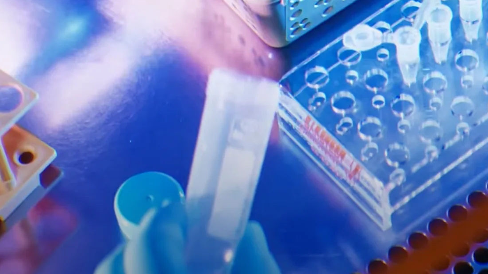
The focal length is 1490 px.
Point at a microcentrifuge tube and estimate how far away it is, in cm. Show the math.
Location: (407, 52)
Edge pixels: (405, 25), (410, 85)
Span in the image = √((410 − 405)² + (85 − 25)²) = 60 px
True span ≈ 3.1 cm
Distance from the camera = focal length × true span ÷ span in the image = 1490 × 3.1 ÷ 60 = 77.0 cm
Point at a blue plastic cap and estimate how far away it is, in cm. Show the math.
Location: (144, 199)
Edge pixels: (117, 219), (173, 177)
Span in the image = √((173 − 117)² + (219 − 177)²) = 70 px
True span ≈ 3.4 cm
Distance from the camera = focal length × true span ÷ span in the image = 1490 × 3.4 ÷ 70 = 72.4 cm
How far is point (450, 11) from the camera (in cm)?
78.5
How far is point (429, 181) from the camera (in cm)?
75.7
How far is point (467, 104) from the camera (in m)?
0.774
